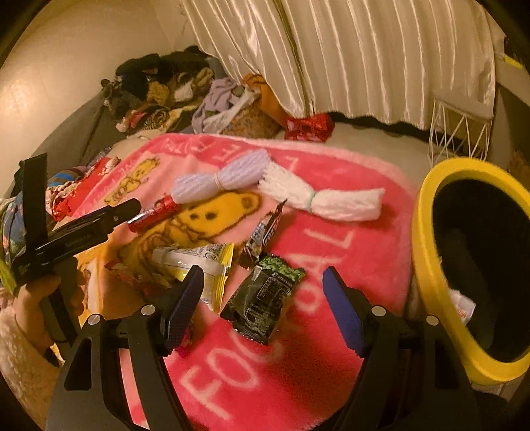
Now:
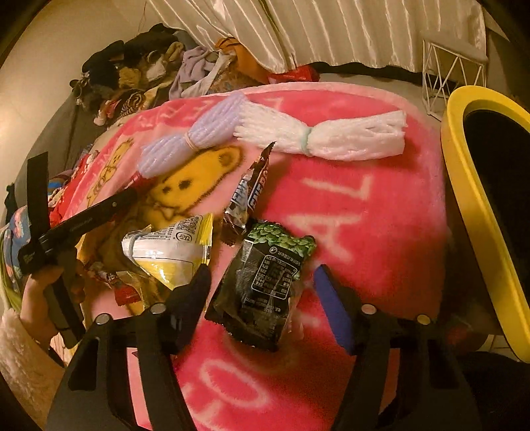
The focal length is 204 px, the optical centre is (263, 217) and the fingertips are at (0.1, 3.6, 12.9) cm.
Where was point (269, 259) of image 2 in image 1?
[271, 280]
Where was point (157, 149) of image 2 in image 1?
[189, 181]
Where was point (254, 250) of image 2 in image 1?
[262, 273]
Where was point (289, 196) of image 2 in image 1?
[292, 239]
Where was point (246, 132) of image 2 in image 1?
[267, 187]
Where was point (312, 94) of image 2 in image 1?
[321, 159]
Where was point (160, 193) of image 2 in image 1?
[187, 218]
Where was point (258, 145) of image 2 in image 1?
[274, 198]
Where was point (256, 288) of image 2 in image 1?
[259, 298]
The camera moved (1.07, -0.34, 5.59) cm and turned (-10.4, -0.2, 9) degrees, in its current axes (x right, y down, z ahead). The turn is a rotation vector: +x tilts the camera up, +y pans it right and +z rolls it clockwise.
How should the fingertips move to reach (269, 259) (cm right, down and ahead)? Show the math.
In image 1: (271, 280)
Lens distortion: too large to triangulate
Depth ~ 11.1 cm
Right of the camera = (x - centre x) * depth / focal length = (269 - 263) * 11.1 / 204 = 0.3 cm
Down from the camera = (y - centre y) * depth / focal length = (259 - 217) * 11.1 / 204 = 2.3 cm
Offset = (right, down, depth) - fingertips = (0.3, 2.3, 11.1) - (0.1, 3.6, 12.9) = (0.2, -1.3, -1.8) cm
Would closing now pinch that exact spot? maybe
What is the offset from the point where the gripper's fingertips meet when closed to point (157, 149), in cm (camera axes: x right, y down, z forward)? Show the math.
In image 1: (189, 181)
Lens distortion: too large to triangulate
Depth ~ 20.9 cm
Right of the camera ~ -12.7 cm
Down from the camera ~ -8.1 cm
Offset = (right, down, depth) - fingertips = (-12.7, -8.1, 20.9) - (0.1, 3.6, 12.9) = (-12.8, -11.7, 8.0) cm
Would closing now pinch that exact spot? no
